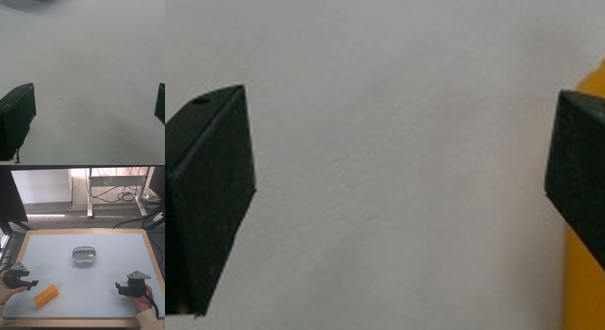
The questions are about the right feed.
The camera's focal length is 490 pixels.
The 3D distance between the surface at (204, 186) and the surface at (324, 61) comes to 13.4 centimetres.
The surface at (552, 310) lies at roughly 18.5 centimetres from the camera.
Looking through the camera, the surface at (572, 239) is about 18.4 centimetres away.
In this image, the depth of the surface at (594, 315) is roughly 15.9 centimetres.
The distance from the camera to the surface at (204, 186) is 8.3 centimetres.
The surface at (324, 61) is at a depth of 20.8 centimetres.
